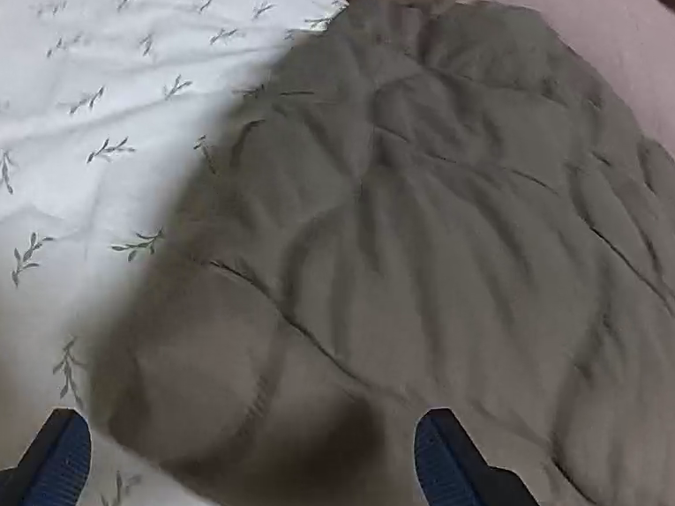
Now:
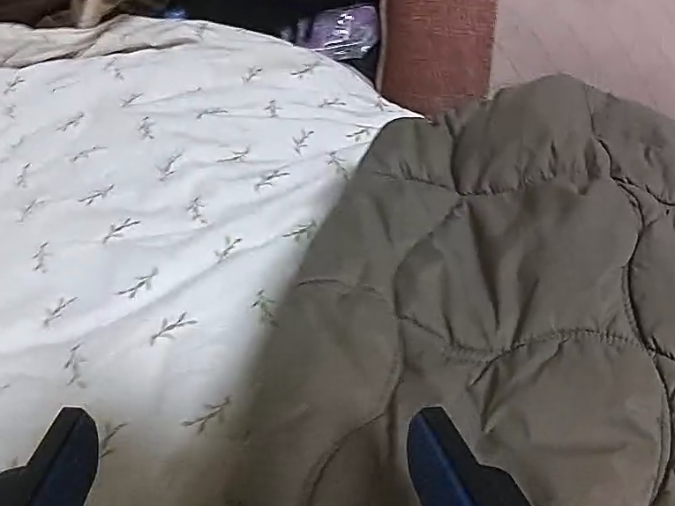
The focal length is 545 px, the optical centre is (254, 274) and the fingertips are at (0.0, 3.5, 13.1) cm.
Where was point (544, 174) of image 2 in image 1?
[504, 79]
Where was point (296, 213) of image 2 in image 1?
[246, 73]
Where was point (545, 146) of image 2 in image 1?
[510, 58]
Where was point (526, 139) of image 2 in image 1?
[494, 45]
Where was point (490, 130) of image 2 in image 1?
[465, 25]
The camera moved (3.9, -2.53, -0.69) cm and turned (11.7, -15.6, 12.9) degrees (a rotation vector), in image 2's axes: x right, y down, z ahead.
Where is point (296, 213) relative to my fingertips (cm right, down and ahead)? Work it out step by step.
Match in image 1: (246, 73)
Lens distortion: small
Corrected for the turn = (246, 73) rotated by (-11.7, 15.6, -12.9) degrees = (361, 179)
Disparity in x = 361 - 296 = 65 px
Pixels from centre = 361 - 254 = 107 px
Depth = (focal length * move right - pixels from centre * move ahead) / disparity = (545 * 3.9 - 107 * (-0.69)) / 65 = (2125.5 - (-73.83)) / 65 = 2199.33 / 65 = 33.8 cm
Right of the camera = (x - centre x) * depth / focal length = (296 - 254) * 33.8 / 545 = 2.6 cm
Down from the camera = (y - centre y) * depth / focal length = (213 - 274) * 33.8 / 545 = -3.8 cm
Offset = (right, down, depth) - fingertips = (2.6, -3.8, 33.8) - (0.0, 3.5, 13.1) = (2.6, -7.3, 20.7) cm
Between the fingers? no
